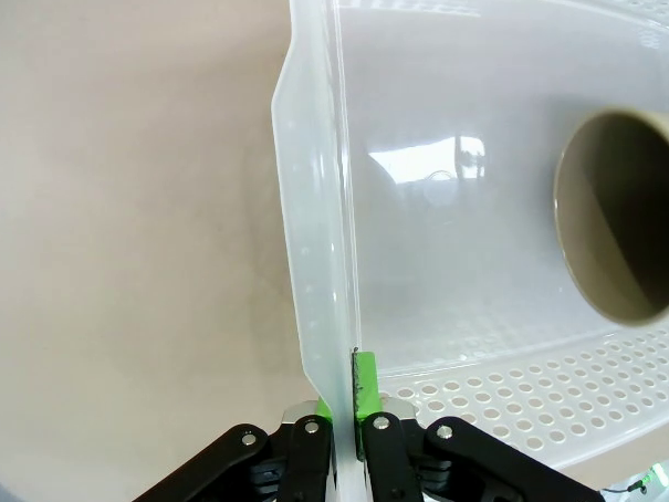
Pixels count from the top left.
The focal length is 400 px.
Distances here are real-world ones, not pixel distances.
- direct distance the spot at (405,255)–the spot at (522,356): 10.4cm
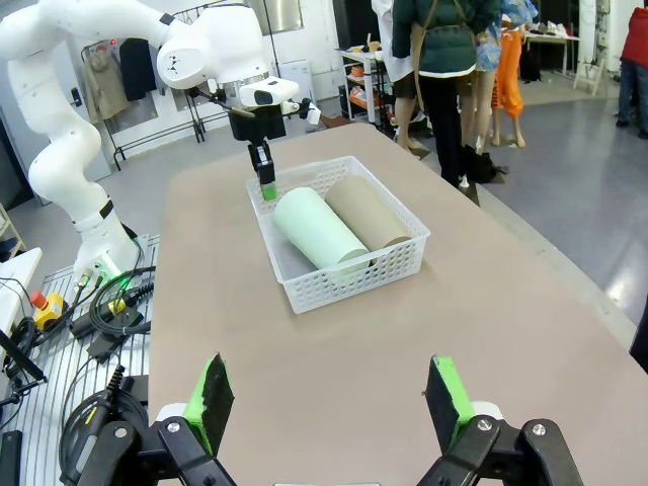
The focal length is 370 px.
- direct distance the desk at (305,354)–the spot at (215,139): 352.1cm
